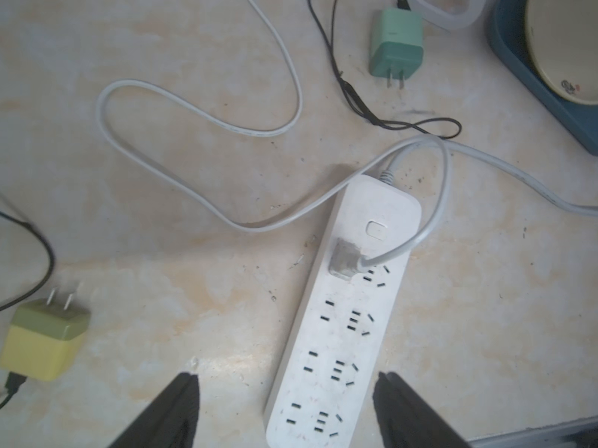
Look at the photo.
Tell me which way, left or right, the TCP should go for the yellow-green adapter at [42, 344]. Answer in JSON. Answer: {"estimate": "left"}
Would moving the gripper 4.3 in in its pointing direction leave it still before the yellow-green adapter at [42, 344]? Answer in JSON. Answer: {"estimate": false}
